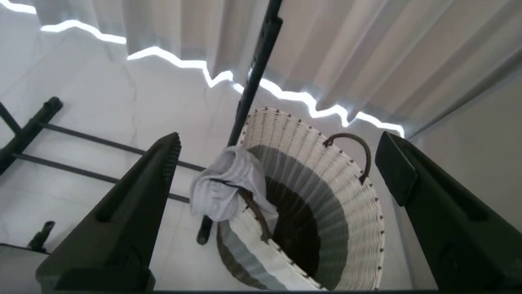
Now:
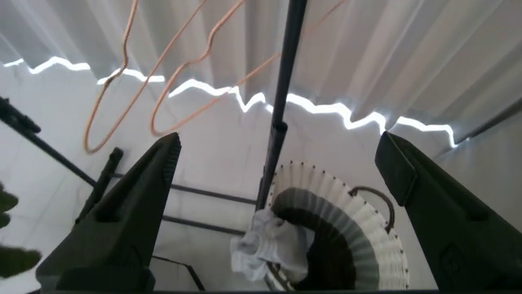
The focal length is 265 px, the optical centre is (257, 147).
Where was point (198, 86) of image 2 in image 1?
[162, 55]
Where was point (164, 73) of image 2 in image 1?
[126, 34]
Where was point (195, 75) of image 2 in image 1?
[160, 42]
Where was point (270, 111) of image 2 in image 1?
[238, 91]
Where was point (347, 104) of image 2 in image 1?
[312, 94]
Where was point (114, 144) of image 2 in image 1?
[52, 93]
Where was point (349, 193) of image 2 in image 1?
[324, 143]
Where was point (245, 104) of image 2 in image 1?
[211, 79]
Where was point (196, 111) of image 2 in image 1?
[158, 78]
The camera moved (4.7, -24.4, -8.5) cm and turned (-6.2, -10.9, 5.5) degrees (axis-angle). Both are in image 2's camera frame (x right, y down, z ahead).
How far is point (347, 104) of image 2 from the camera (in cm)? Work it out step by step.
Same point in image 1: (312, 94)
Lens distortion: small
With the camera's turn undone = (312, 94) rotated by (6.2, 10.9, -5.5) degrees = (363, 51)
Disparity in y = 51 - 104 = -53 px
Pixels from centre = 51 - 147 = -96 px
Depth = (focal length · move down - pixels from centre · move ahead) / disparity = (265 · (-24.4) - (-96) · (-8.5)) / (-53) = (-6466 - 816) / (-53) = -7282 / (-53) = 137.4 cm
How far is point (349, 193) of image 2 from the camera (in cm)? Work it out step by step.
Same point in image 1: (324, 143)
Lens distortion: small
With the camera's turn undone = (324, 143) rotated by (6.2, 10.9, -5.5) degrees = (380, 103)
Disparity in y = 103 - 193 = -90 px
Pixels from centre = 103 - 147 = -44 px
Depth = (focal length · move down - pixels from centre · move ahead) / disparity = (265 · (-24.4) - (-44) · (-8.5)) / (-90) = (-6466 - 374) / (-90) = -6840 / (-90) = 76.0 cm
